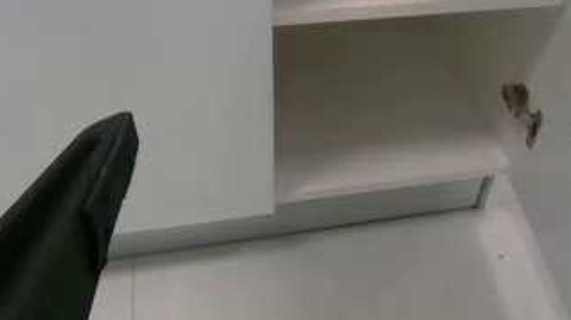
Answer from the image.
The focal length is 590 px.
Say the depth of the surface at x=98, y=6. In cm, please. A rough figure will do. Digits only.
58
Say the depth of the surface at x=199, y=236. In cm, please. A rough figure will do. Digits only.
88
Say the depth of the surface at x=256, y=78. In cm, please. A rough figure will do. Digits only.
66
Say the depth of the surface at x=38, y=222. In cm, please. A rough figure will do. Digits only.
10
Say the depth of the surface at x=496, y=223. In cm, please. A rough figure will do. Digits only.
92
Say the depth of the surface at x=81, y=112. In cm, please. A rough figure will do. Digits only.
66
